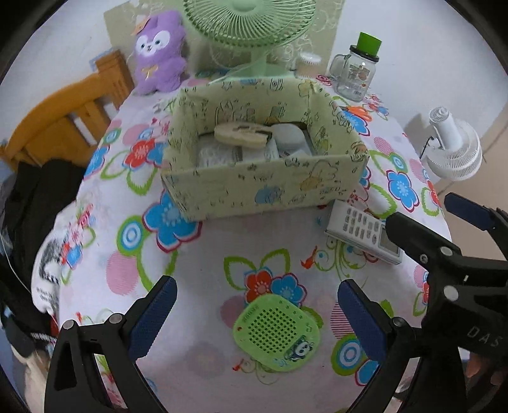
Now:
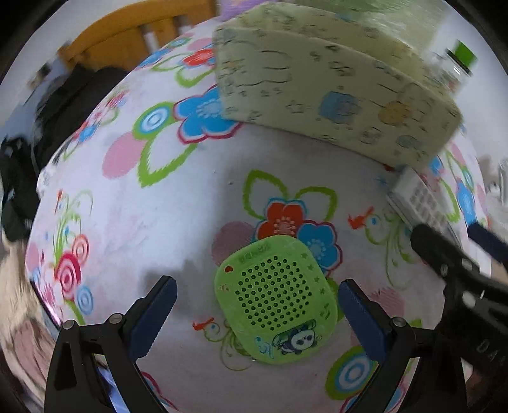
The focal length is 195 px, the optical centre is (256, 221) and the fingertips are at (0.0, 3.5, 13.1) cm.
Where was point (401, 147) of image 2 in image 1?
[325, 193]
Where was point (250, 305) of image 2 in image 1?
[261, 343]
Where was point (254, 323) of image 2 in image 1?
[268, 352]
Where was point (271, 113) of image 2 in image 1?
[222, 212]
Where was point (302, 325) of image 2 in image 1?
[298, 341]
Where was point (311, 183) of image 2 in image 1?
[267, 251]
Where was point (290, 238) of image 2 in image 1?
[268, 295]
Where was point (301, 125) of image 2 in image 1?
[246, 211]
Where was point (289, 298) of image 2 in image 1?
[282, 329]
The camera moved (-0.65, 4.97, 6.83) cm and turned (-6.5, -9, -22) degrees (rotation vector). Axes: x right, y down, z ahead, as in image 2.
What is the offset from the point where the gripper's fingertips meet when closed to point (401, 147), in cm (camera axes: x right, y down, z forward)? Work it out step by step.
Match in image 1: (325, 193)
Lens distortion: too large to triangulate
Estimated depth ~ 12.5 cm
Right of the camera ~ 12.6 cm
Down from the camera ~ -6.4 cm
Offset = (right, down, depth) - fingertips = (12.6, -6.4, 12.5) - (0.0, 3.5, 13.1) = (12.6, -9.9, -0.6) cm
If I closed now, would that point be between the fingertips? no
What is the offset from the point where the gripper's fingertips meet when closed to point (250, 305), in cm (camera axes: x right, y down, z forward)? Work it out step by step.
Match in image 1: (261, 343)
Lens distortion: too large to triangulate
Estimated depth ~ 12.2 cm
Right of the camera ~ -0.4 cm
Down from the camera ~ 5.6 cm
Offset = (right, down, depth) - fingertips = (-0.4, 5.6, 12.2) - (0.0, 3.5, 13.1) = (-0.4, 2.1, -0.9) cm
If I closed now, would that point be between the fingertips? maybe
